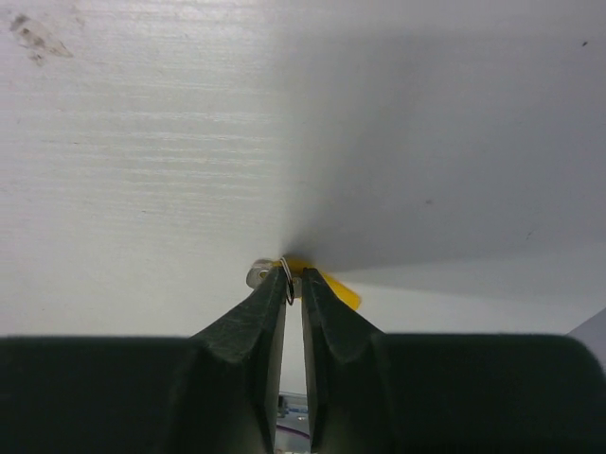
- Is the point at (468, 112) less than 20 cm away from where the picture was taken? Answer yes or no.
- yes
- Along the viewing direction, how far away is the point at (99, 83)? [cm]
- 9.2 cm
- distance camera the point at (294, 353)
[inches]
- 9.7 in
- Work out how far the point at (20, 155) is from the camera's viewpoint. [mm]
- 118 mm
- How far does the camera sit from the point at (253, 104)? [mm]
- 91 mm
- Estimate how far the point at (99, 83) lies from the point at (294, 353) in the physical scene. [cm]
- 20.1 cm
